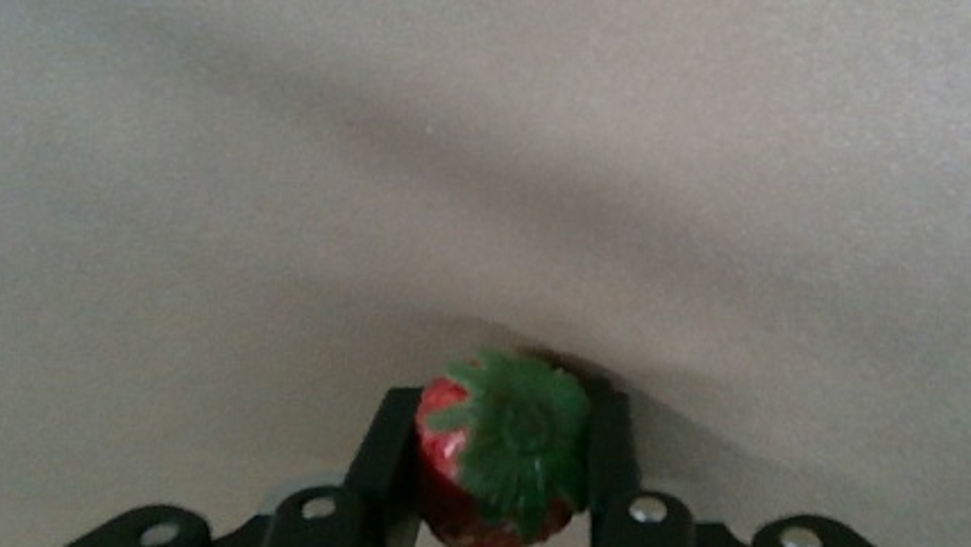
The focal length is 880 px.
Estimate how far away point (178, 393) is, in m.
0.163
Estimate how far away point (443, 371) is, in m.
0.157
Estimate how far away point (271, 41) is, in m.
0.153
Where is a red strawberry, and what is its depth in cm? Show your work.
Position in the image: (504, 418)
Edges: (420, 451), (584, 451)
Apparent span = 584 - 420 = 164 px
Physical span ≈ 2.6 cm
Distance from the camera = focal length * physical span / apparent span = 880 * 2.6 / 164 = 14.0 cm
